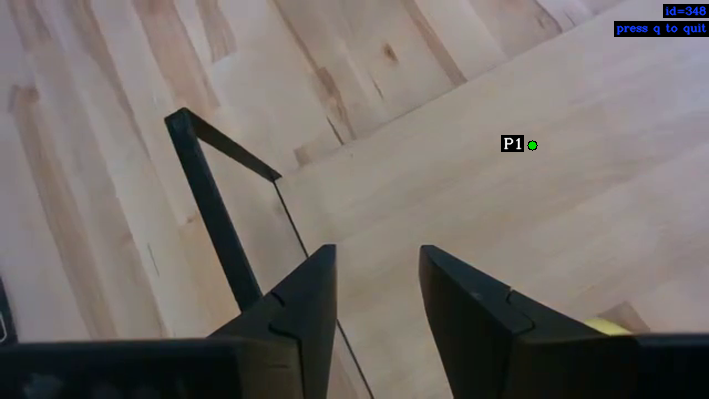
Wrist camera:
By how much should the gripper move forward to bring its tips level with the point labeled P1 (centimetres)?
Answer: ~17.9 cm
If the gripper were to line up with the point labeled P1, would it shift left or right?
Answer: right
